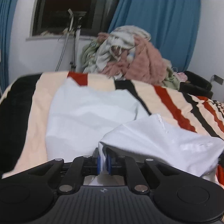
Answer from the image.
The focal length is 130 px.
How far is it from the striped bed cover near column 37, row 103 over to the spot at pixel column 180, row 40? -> Estimated: 2103 mm.
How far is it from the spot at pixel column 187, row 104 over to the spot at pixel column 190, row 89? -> Estimated: 762 mm.
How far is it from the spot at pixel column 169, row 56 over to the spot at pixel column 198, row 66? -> Estimated: 536 mm.
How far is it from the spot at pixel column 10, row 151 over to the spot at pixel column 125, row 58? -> Estimated: 1142 mm.
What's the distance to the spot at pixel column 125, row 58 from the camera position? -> That's 1112 mm.
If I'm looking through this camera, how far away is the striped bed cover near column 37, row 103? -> The striped bed cover near column 37, row 103 sits about 308 mm away.
